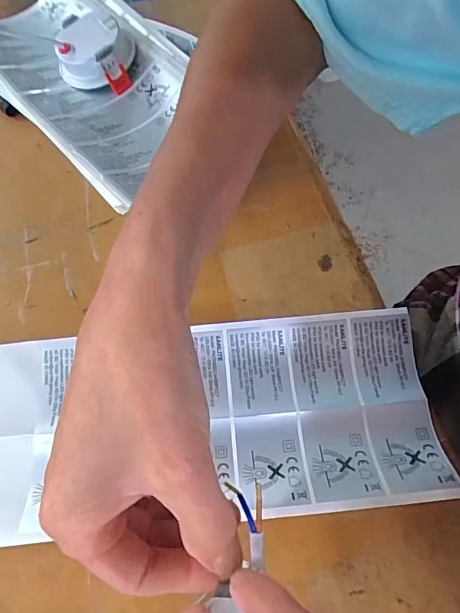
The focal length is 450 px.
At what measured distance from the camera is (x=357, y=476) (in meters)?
0.27

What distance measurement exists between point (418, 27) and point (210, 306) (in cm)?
20.3

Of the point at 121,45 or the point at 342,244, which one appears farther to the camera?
the point at 121,45

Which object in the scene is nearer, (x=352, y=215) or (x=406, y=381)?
(x=406, y=381)

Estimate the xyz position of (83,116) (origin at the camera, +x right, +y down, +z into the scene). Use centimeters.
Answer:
(-12.6, -16.4, 39.0)

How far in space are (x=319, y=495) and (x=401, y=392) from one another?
8.9cm

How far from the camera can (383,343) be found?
0.31 meters

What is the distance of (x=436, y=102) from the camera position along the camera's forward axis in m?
0.27

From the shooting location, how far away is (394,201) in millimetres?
1383

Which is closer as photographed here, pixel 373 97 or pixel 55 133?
pixel 373 97

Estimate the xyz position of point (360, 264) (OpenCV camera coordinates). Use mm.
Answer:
(100, -32, 348)

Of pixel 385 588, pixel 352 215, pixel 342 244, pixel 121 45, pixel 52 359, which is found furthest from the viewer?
pixel 352 215

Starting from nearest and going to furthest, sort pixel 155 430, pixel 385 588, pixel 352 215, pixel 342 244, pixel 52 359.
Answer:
pixel 155 430
pixel 385 588
pixel 52 359
pixel 342 244
pixel 352 215

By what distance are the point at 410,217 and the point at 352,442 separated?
1236mm

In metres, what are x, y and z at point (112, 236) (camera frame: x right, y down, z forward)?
(-0.094, -0.055, 0.362)

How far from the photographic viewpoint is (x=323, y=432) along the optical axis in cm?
28.9

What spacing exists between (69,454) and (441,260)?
141.0cm

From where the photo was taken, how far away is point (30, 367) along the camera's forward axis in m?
0.31

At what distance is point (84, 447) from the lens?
148 millimetres

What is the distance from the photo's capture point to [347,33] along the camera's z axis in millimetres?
238

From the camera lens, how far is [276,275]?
34.9cm

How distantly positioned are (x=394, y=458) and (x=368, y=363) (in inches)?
2.47

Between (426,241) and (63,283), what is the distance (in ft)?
4.09
